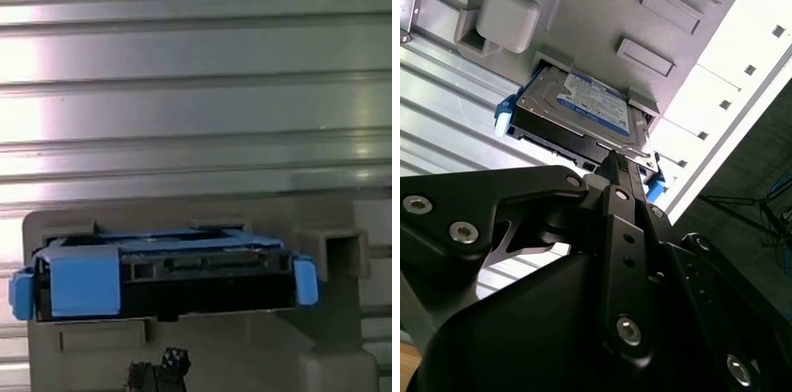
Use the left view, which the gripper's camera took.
Q: What's the length of the vector from the disk at [164, 277] to the surface at [258, 238]?
A: roughly 6.7 centimeters
Q: What distance is the surface at [126, 370] from the camera at?
A: roughly 35.5 centimeters
Q: Is the surface at [7, 76] more in the foreground than the disk at [164, 277]?
A: no
Q: What's the depth of the surface at [70, 60] in this frame?
A: roughly 35.8 centimeters
